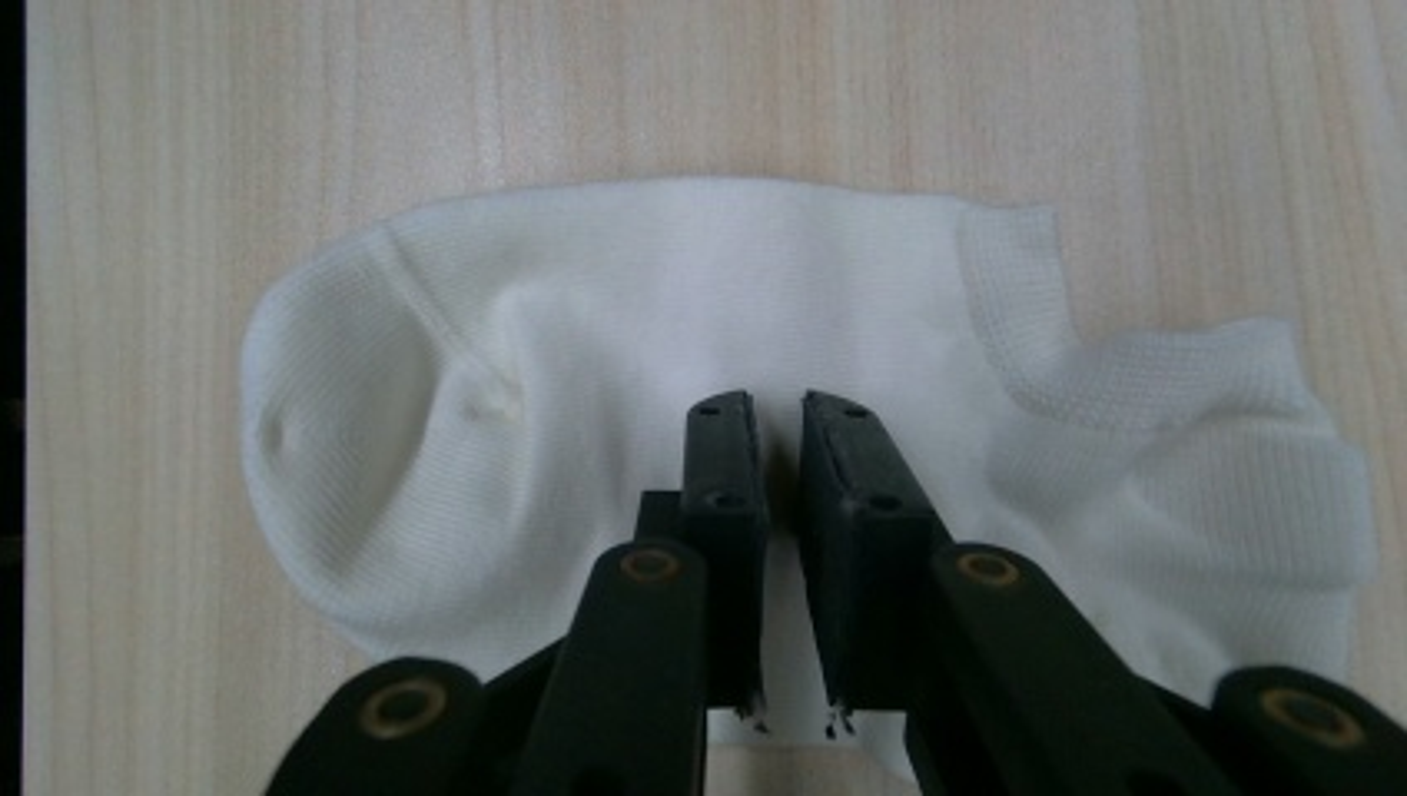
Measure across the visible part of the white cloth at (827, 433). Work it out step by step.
Actual size ≈ 17.4 cm
Edge pixels: (245, 415), (1356, 451)
Size in the image = √((1356 - 245)² + (451 - 415)²) = 1112 px
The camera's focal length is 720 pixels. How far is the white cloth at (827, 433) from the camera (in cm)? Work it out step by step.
Depth = focal length × actual size / size in the image = 720 × 17.4 / 1112 = 11.3 cm
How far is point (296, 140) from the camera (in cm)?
12.4
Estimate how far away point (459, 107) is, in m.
0.12
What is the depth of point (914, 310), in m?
0.11
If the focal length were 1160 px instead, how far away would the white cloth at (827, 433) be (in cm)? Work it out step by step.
Depth = focal length × actual size / size in the image = 1160 × 17.4 / 1112 = 18.2 cm
